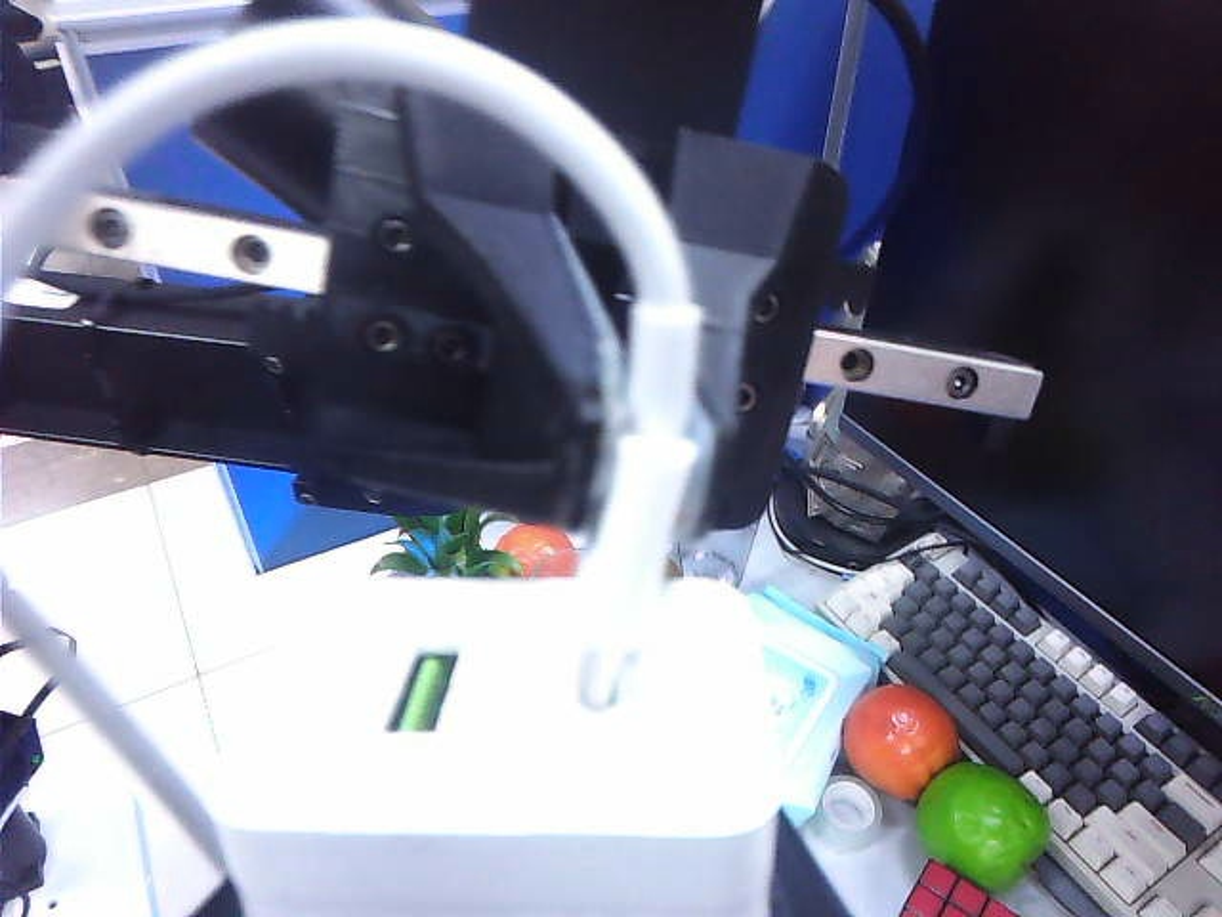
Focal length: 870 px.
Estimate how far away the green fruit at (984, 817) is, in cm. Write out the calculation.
Real span ≈ 6.9 cm
Edge pixels: (955, 868), (1009, 776)
Apparent span = √((1009 - 955)² + (868 - 776)²) = 107 px
Depth = focal length × real span / apparent span = 870 × 6.9 / 107 = 56.1 cm
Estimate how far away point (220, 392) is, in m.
0.27
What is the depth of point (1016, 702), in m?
0.65
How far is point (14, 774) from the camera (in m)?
0.49
